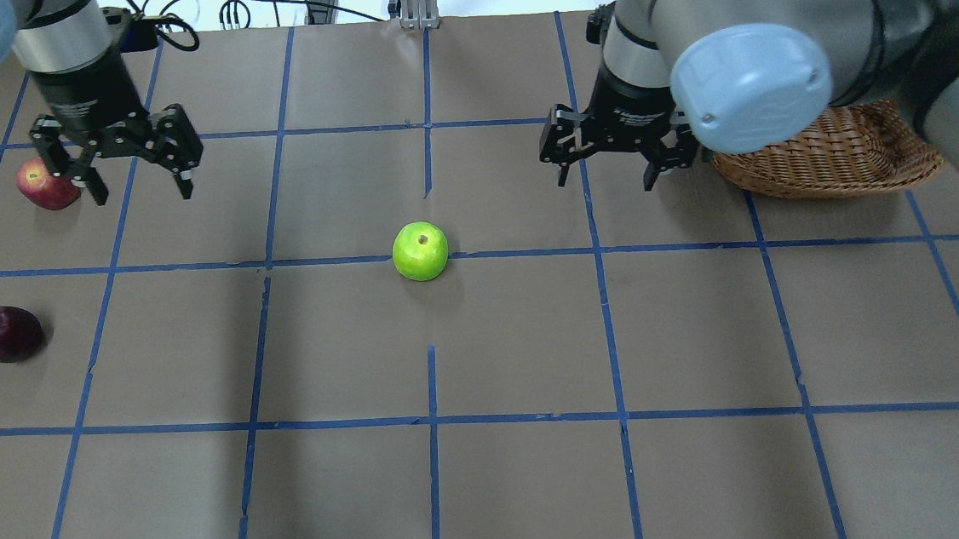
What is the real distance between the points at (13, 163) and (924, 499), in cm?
139.2
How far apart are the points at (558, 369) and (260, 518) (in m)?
0.430
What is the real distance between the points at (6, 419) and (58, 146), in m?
0.455
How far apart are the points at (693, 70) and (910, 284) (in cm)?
72.3
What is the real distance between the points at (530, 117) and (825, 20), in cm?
65.1
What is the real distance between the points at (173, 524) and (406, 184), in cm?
57.1
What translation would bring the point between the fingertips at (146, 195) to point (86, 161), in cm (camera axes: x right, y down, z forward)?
-3.1, -2.6, -6.0
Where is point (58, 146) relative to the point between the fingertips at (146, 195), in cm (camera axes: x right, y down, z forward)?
-6.3, -4.1, -5.4
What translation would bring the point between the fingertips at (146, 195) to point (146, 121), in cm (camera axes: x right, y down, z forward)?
3.6, -6.0, -8.1
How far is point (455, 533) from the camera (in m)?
0.723
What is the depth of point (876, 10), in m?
0.337
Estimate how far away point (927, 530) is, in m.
0.706
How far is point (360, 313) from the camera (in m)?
0.857
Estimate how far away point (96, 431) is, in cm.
80.3
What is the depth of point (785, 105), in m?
0.338
